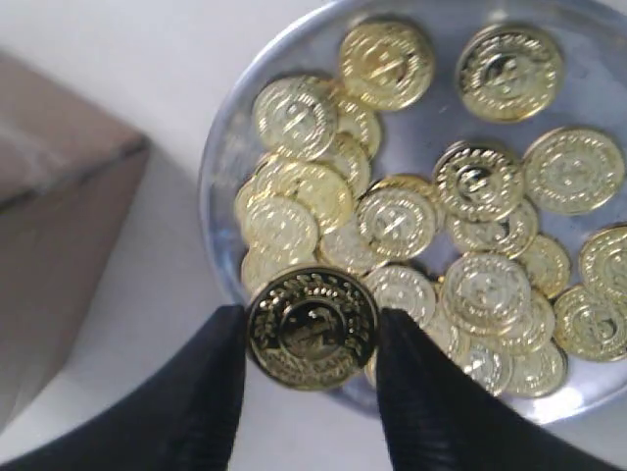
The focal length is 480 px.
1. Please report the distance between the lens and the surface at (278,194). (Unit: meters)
around 0.210 m
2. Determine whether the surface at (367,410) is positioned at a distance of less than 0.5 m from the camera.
yep
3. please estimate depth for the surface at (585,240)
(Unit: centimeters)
around 19.3 cm
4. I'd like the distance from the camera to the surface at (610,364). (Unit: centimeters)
around 20.4 cm
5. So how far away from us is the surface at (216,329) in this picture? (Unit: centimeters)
around 10.1 cm
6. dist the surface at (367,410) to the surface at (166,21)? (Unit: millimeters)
around 198 mm
